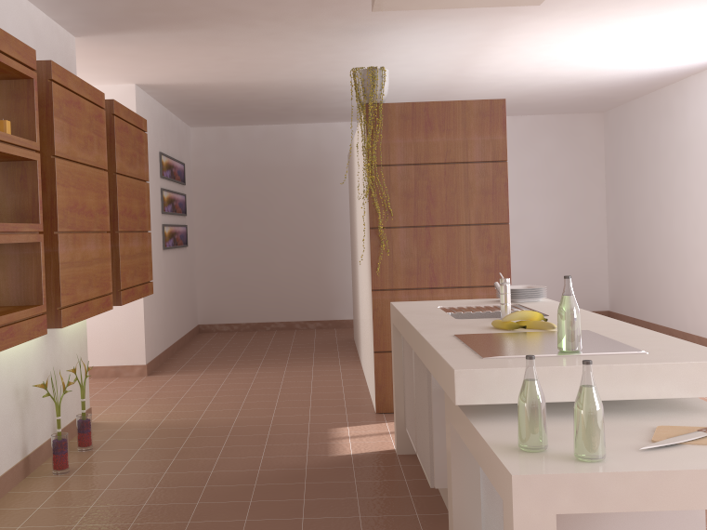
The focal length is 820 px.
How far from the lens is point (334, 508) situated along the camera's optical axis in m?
3.58

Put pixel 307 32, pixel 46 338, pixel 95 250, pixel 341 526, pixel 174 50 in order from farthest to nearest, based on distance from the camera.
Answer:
pixel 174 50
pixel 307 32
pixel 46 338
pixel 95 250
pixel 341 526

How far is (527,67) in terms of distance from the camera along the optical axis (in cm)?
693

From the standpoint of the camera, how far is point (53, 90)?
3609 millimetres

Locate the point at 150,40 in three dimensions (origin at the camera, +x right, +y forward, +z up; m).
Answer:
(-1.35, 5.38, 1.49)

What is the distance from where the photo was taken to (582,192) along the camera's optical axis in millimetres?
10115

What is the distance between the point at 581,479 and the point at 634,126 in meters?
7.97

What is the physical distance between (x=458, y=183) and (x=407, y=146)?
1.33 ft

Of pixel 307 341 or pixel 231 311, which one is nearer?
pixel 307 341

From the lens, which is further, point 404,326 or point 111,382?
point 111,382

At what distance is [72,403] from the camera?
4936 mm

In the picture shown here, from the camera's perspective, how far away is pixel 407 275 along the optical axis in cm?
534

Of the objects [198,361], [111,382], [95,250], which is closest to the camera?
[95,250]

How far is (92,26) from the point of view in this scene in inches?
195

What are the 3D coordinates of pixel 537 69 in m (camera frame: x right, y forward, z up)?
(1.56, 7.04, 1.66)

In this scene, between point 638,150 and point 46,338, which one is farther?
point 638,150

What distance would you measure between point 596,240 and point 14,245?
805 cm

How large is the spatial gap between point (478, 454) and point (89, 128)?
2839mm

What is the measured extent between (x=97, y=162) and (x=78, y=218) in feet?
1.57

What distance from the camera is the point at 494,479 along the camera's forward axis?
2.04 metres

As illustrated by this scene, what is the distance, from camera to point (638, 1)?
4970mm

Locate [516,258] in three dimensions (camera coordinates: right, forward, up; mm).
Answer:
(1970, 10115, 76)

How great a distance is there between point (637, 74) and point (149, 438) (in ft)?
17.6
